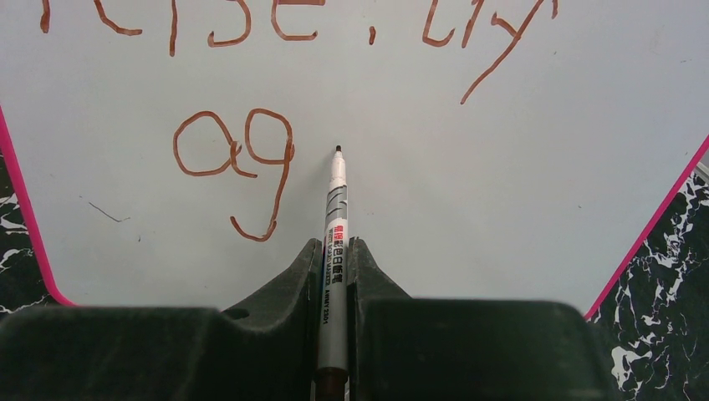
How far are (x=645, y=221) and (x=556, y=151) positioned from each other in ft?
0.345

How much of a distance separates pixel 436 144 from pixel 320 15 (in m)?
0.094

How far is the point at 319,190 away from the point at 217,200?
6.1 cm

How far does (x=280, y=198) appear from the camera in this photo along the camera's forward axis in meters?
0.221

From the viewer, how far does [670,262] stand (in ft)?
1.330

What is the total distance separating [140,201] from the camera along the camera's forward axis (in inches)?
8.32

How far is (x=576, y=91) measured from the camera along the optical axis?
20.6 cm

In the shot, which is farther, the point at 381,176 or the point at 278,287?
the point at 381,176

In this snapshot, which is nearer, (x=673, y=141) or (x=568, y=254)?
(x=673, y=141)

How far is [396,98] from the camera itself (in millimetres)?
197

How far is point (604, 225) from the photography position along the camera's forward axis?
26.0cm

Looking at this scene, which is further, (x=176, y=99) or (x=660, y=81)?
(x=660, y=81)

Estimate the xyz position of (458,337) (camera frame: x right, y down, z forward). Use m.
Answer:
(0.009, 0.012, 0.032)

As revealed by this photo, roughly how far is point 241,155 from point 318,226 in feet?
0.216

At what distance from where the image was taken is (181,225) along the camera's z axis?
22.3 centimetres

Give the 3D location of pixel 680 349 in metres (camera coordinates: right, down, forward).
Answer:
(0.337, 0.150, 0.372)

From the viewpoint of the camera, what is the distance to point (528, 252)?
0.265m

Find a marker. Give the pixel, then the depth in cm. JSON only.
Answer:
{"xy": [337, 192], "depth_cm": 17.1}
